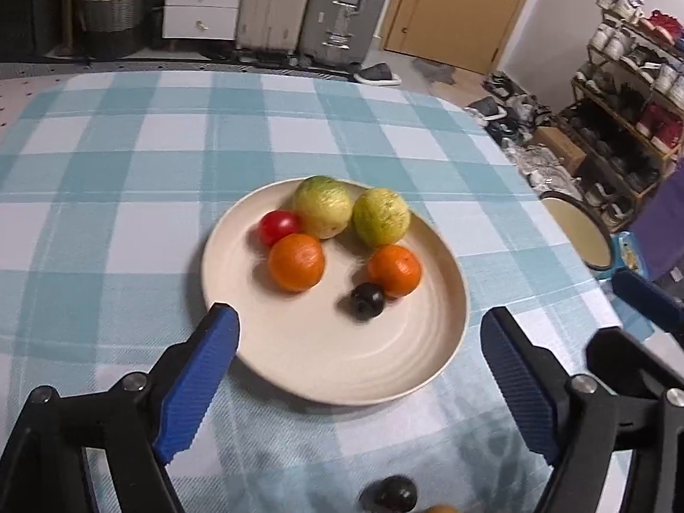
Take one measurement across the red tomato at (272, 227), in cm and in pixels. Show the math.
Physical size ~ 3.2 cm
Opposite edges: (259, 235), (296, 215)
Size in the image = sqrt((296 - 259)**2 + (235 - 215)**2) = 42 px
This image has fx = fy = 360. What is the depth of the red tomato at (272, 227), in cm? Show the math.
Distance from the camera = focal length * physical size / size in the image = 360 * 3.2 / 42 = 27.4 cm
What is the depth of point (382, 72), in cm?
163.8
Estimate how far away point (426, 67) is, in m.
2.140
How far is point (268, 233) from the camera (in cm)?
26.0
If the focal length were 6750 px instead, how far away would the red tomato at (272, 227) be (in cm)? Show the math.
Distance from the camera = focal length * physical size / size in the image = 6750 * 3.2 / 42 = 514.3 cm
